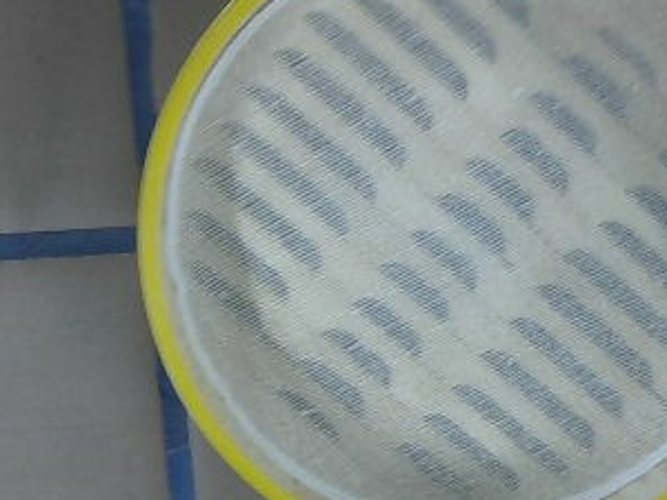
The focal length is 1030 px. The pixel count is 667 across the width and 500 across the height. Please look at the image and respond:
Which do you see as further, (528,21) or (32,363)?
(32,363)

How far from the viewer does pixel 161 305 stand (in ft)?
1.190

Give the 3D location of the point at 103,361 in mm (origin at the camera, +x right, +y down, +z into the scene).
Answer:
(-89, 43, 406)

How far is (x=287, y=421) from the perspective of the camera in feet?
1.253

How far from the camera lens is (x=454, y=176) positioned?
366 mm

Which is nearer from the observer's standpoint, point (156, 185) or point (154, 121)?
point (156, 185)

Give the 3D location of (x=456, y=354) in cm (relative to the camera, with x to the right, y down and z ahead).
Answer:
(4.5, 3.9, 37.8)

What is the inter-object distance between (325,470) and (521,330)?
0.290 feet

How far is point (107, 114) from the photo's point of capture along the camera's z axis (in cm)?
38.8

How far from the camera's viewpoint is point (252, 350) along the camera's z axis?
1.247 ft

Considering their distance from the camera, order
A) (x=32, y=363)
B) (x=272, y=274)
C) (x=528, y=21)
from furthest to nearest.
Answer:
(x=32, y=363) > (x=272, y=274) > (x=528, y=21)

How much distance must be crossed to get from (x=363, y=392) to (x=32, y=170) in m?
0.148

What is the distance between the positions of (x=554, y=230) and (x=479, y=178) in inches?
1.31

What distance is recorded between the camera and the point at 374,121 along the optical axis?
361 millimetres

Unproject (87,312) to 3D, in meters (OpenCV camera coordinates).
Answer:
(-0.094, 0.024, 0.402)

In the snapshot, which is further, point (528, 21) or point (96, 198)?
point (96, 198)

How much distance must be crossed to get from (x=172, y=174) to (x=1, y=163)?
7.5 centimetres

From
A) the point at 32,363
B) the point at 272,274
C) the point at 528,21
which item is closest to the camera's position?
the point at 528,21

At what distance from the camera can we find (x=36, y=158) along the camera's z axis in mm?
391

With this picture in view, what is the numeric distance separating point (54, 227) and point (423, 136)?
0.144 meters

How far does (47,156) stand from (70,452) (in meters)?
0.116

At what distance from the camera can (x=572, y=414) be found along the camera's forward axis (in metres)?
0.379

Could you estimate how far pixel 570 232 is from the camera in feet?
1.209
